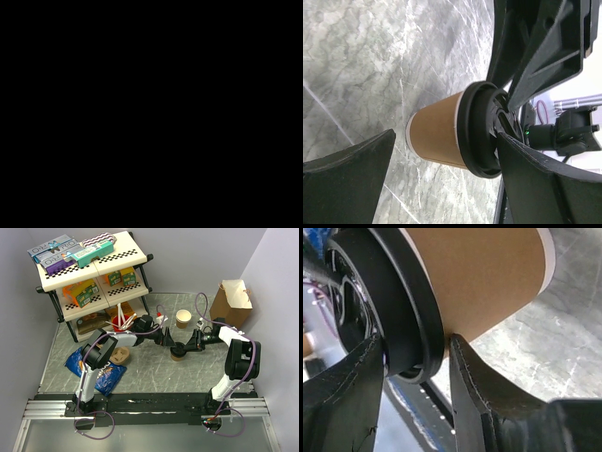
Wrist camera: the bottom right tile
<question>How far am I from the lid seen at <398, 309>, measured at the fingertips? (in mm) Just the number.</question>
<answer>24</answer>
